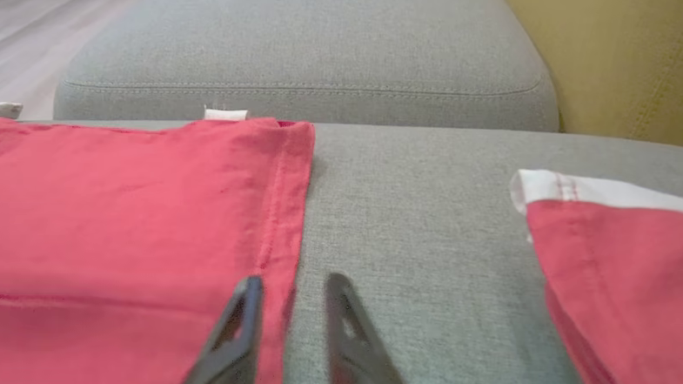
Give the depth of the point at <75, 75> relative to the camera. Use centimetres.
44.7 cm.
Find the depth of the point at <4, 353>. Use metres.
0.120 m.
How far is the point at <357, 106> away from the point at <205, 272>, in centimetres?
30.0 cm.
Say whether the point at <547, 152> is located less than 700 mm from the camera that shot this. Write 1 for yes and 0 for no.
1
